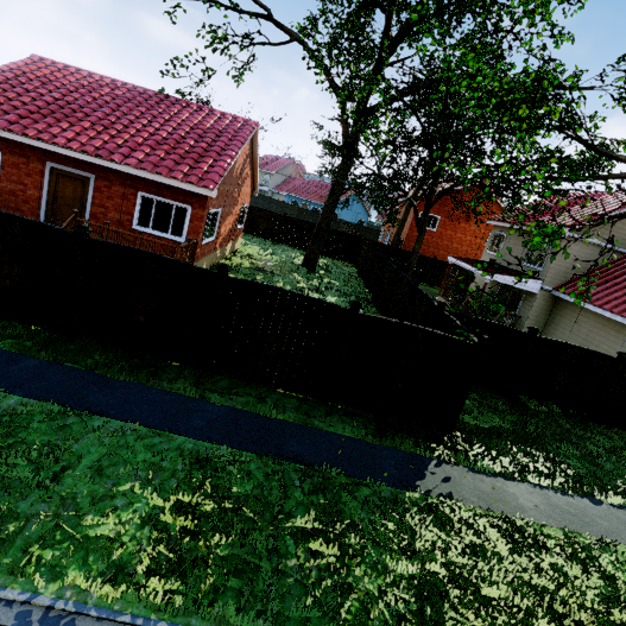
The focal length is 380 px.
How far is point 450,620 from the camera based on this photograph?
5183 mm

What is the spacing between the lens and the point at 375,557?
5.76m

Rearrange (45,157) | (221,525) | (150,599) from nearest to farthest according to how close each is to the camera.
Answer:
(150,599), (221,525), (45,157)

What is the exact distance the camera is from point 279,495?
6350 mm

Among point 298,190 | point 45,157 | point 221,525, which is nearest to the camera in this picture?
point 221,525

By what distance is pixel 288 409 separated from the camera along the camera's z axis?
28.4 feet

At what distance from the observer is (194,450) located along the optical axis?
6.70 m

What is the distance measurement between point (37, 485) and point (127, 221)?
11083mm

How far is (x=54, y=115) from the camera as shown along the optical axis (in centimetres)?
1364

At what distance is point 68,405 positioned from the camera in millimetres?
6830

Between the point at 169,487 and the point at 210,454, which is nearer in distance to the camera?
the point at 169,487

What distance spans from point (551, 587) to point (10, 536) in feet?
24.8

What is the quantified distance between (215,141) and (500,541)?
15.8 metres

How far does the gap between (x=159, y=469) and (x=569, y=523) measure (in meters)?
7.79

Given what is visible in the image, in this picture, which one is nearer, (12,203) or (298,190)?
(12,203)

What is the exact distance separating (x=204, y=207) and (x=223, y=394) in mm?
8245

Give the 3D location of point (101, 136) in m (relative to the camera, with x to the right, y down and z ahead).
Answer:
(-7.76, -6.53, 13.54)

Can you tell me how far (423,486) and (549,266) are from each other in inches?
695

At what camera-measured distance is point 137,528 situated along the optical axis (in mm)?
5222

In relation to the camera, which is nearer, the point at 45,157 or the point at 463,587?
the point at 463,587

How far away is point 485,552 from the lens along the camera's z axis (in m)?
6.35

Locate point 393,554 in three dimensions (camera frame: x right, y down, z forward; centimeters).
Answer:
(121, 358, 596)

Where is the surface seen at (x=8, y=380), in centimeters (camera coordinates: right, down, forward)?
(-549, 119, 699)
